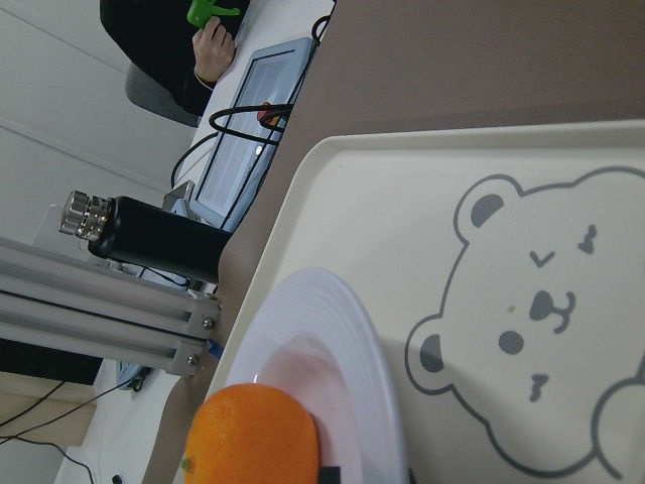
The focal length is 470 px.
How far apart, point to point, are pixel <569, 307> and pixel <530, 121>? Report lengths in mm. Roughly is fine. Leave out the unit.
91
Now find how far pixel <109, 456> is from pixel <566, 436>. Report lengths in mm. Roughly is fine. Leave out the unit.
847
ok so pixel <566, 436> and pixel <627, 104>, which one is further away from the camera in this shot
pixel <627, 104>
